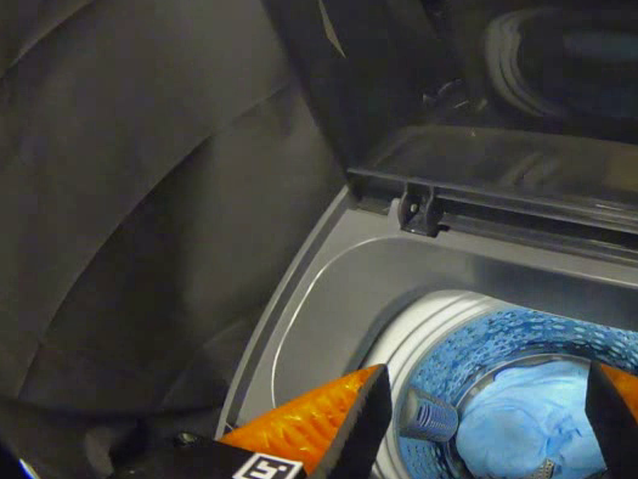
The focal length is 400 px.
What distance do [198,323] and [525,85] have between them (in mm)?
816

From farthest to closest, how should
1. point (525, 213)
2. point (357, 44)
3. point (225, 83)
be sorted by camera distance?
point (225, 83)
point (525, 213)
point (357, 44)

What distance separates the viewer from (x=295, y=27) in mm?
198

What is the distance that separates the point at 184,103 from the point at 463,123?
0.532 meters

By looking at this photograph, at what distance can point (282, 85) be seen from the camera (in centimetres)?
62.3

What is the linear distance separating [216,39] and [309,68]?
0.441 meters

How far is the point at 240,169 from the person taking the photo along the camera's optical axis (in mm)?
686

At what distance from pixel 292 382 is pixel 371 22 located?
25.6cm

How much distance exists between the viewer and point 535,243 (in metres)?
0.212

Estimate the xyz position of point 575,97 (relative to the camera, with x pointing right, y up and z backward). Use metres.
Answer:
(0.110, 0.075, -0.141)

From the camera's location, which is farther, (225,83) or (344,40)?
(225,83)

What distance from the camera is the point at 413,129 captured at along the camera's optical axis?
0.220 metres

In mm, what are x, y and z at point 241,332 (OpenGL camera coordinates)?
(-191, -232, -878)

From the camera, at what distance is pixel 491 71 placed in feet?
0.514

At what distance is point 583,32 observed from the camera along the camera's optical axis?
0.111 m

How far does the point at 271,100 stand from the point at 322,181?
0.673 ft

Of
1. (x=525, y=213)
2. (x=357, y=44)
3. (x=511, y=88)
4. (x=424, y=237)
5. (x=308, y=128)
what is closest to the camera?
(x=511, y=88)

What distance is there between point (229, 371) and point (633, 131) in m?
0.977

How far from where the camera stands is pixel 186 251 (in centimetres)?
72.9

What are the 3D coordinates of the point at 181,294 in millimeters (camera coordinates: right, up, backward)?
(-290, -123, -772)

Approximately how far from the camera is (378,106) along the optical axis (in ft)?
0.722

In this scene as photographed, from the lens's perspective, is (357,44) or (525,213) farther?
(525,213)
